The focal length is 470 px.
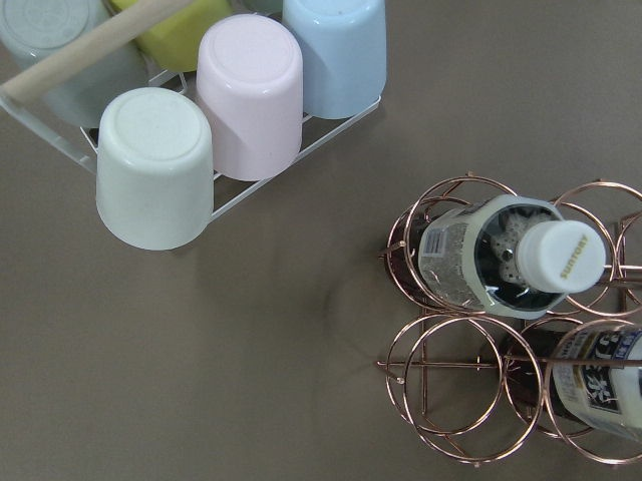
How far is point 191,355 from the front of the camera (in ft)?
1.26

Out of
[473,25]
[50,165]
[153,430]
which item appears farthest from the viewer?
[473,25]

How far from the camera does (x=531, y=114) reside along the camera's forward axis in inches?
16.73

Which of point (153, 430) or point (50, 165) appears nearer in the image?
point (153, 430)

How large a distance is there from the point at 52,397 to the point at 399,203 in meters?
0.33

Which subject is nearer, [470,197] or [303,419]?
[303,419]

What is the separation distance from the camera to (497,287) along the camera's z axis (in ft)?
0.75

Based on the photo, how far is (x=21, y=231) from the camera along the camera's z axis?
0.39 meters

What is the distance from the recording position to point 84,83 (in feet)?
0.95

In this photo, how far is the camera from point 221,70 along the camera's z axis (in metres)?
0.26

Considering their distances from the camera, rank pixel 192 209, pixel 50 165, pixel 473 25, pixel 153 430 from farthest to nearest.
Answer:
pixel 473 25 → pixel 50 165 → pixel 153 430 → pixel 192 209

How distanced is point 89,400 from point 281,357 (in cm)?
15.8

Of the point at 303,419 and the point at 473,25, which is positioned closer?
the point at 303,419

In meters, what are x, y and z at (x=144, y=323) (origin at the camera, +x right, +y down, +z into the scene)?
(-0.146, 0.066, 0.387)

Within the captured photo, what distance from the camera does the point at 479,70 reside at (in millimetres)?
429

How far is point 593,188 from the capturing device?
418mm

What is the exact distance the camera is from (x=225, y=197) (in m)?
0.40

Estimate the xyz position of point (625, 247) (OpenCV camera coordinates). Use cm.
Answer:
(27.0, 0.3, 41.3)

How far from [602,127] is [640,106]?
44mm

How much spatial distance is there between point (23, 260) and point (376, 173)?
30.9 cm

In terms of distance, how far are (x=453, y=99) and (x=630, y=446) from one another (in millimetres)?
335

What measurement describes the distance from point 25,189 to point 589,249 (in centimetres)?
42.1

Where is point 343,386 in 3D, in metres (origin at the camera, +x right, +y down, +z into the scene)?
(0.018, 0.119, 0.387)
